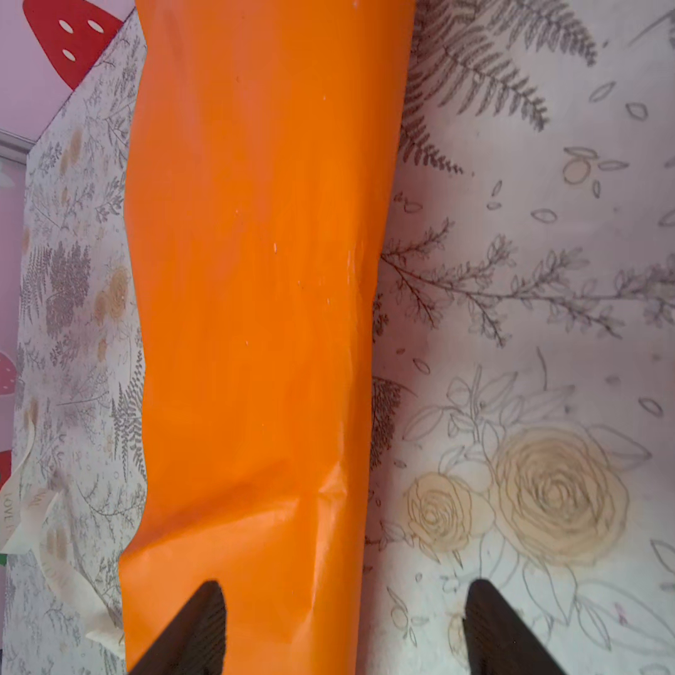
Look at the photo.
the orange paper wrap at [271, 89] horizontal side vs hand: left
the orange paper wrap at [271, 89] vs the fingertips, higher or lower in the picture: higher
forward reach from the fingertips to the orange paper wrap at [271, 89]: 118 millimetres
